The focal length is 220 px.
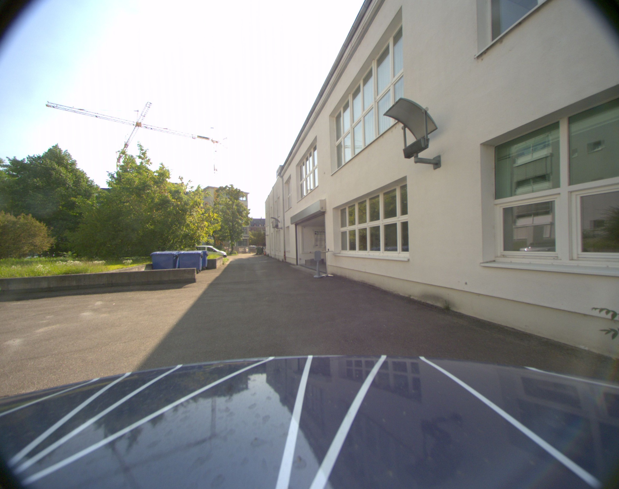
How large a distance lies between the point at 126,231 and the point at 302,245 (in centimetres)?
1157

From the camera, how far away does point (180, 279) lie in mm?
8454

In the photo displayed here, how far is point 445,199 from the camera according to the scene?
438 centimetres

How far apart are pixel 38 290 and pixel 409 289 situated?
11678 mm

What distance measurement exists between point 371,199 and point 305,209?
23.2ft

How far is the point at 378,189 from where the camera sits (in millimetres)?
6546

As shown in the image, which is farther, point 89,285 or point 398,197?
point 89,285

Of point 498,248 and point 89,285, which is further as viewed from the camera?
point 89,285

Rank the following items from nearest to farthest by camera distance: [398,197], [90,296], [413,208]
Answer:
[413,208] < [398,197] < [90,296]

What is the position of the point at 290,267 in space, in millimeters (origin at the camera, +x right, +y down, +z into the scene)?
(-1543, 1554, 16645)

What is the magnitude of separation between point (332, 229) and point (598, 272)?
25.7 ft

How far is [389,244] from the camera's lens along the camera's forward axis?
11.9m

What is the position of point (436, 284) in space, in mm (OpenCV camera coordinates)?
(2707, 803, 4674)

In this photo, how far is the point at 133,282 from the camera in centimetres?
799

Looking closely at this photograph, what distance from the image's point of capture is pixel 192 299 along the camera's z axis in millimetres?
6888

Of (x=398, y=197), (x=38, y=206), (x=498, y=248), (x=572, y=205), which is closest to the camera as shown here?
(x=572, y=205)

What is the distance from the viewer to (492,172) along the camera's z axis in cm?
382

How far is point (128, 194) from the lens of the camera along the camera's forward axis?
14.5m

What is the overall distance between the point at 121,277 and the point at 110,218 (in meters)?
10.2

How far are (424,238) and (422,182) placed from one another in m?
1.28

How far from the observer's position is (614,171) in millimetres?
2578

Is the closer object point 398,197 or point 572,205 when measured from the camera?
point 572,205

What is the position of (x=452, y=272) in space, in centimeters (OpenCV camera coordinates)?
(282, 50, 432)
